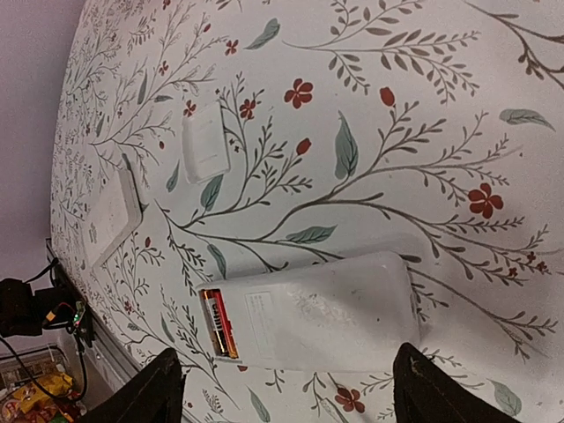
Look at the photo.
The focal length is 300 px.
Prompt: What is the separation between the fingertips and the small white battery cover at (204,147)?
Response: The gap is 145 mm.

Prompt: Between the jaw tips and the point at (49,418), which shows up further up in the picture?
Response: In the picture, the jaw tips appear further up.

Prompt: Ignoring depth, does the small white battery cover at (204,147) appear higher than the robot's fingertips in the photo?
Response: Yes.

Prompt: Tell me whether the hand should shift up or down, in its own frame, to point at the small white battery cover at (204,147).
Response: You'd move up.

